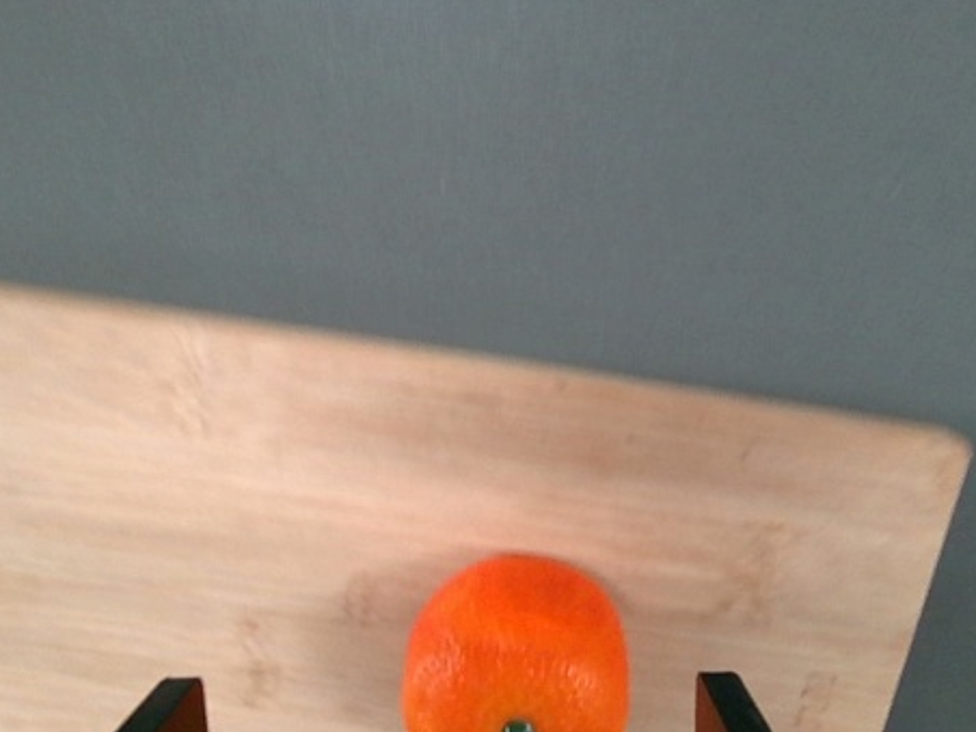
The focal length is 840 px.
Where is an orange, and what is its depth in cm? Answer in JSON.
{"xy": [517, 672], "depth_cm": 22.4}
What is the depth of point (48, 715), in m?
0.29
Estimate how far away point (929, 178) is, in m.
0.25
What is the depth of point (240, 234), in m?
0.25
